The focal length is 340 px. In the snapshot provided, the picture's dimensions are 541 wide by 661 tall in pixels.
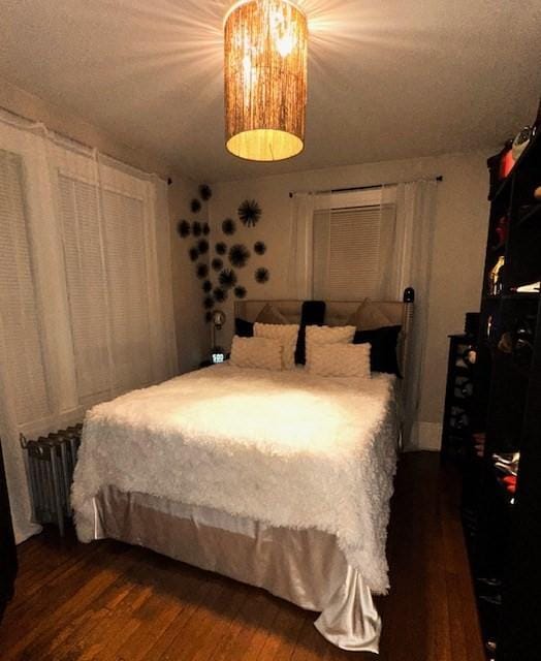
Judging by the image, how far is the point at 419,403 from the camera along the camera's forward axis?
318cm

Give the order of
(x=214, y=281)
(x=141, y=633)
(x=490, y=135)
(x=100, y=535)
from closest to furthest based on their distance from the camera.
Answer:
(x=141, y=633) < (x=100, y=535) < (x=490, y=135) < (x=214, y=281)

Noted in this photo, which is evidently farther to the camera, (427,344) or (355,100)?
(427,344)

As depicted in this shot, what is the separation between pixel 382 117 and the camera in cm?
231

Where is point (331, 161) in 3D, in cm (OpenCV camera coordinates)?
(56, -154, 310)

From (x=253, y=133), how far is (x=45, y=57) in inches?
44.1

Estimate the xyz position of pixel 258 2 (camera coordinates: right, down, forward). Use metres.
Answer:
(-0.04, -1.21, 1.25)

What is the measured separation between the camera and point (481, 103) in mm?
2115

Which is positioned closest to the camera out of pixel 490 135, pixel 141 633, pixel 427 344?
pixel 141 633

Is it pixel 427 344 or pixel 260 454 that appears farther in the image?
pixel 427 344

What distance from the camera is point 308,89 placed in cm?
200

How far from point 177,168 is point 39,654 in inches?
136

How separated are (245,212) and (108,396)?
2252 millimetres

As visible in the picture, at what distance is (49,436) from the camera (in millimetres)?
2098

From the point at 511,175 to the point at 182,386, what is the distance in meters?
2.16

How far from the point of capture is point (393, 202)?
10.1 ft

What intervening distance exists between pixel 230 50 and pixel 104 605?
2463 mm

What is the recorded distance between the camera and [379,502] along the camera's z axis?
57.6 inches

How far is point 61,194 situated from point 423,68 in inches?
89.9

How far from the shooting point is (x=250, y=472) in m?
1.49

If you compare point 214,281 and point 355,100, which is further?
point 214,281

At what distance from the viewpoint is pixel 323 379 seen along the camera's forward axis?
252 cm

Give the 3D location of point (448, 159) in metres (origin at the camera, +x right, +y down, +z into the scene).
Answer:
(1.53, -1.46, 2.90)
